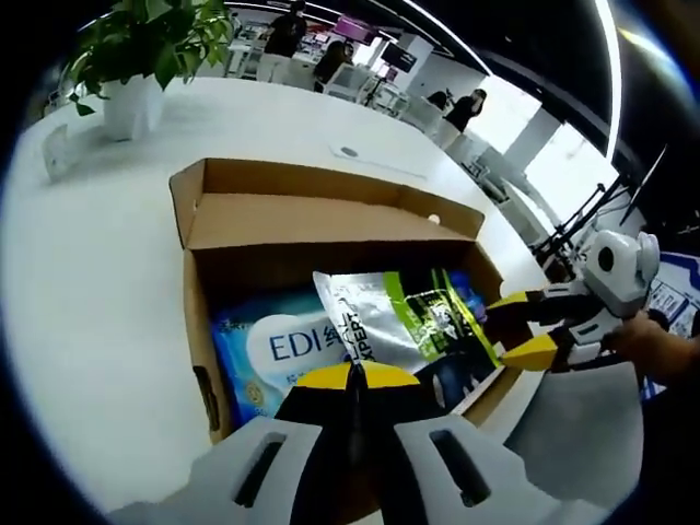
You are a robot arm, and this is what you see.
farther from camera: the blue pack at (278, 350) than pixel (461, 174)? No
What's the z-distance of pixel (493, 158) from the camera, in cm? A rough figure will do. It's 380 cm away.
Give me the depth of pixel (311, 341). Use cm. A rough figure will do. 16 cm.
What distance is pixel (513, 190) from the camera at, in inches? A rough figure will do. 73 in from the camera.
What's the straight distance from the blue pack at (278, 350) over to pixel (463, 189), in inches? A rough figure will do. 30 in or so.
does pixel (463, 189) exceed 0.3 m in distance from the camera Yes
